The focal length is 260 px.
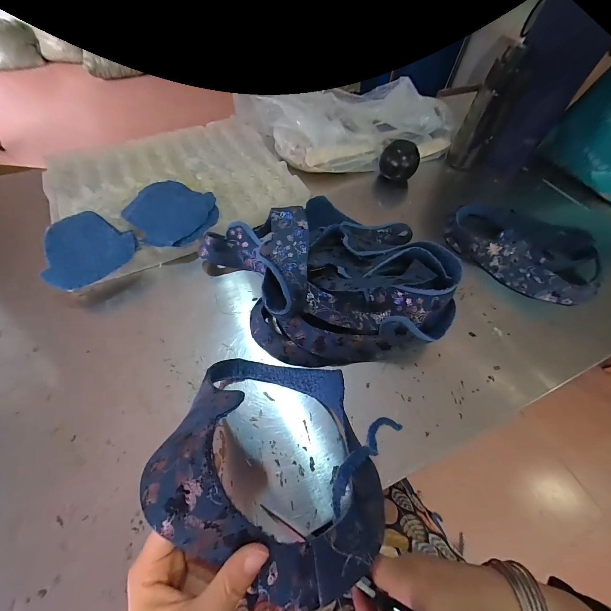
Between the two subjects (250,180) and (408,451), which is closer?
(408,451)

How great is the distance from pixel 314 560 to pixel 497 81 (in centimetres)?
79.2

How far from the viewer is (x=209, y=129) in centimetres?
66.7

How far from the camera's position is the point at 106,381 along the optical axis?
34.7cm

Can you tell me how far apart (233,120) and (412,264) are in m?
0.626

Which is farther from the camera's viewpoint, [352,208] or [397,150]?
[352,208]

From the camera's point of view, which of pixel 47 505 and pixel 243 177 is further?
pixel 243 177

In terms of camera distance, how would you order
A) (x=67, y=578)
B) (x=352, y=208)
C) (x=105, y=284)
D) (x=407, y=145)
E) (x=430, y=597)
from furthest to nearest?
(x=352, y=208) → (x=407, y=145) → (x=105, y=284) → (x=67, y=578) → (x=430, y=597)

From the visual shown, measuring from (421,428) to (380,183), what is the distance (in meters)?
0.543

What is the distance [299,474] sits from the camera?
0.296 m

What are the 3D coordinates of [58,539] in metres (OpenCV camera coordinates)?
(-0.246, 0.232, 0.262)

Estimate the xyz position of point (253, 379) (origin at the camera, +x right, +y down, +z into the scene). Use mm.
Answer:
(-68, 97, 347)

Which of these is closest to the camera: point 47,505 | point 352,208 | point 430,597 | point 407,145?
point 430,597

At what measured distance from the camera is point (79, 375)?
0.350 metres

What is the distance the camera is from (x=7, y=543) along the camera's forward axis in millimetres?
260

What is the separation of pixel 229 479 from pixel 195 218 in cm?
39.5

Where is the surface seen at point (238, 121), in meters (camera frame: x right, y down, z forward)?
(-0.173, -0.478, 0.686)

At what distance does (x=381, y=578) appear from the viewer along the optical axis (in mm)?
207

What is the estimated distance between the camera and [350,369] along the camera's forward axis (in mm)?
375

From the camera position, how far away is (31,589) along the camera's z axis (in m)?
0.244

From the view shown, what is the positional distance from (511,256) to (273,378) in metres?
0.452

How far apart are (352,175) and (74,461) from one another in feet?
2.300

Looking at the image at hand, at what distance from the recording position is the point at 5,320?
0.390 m
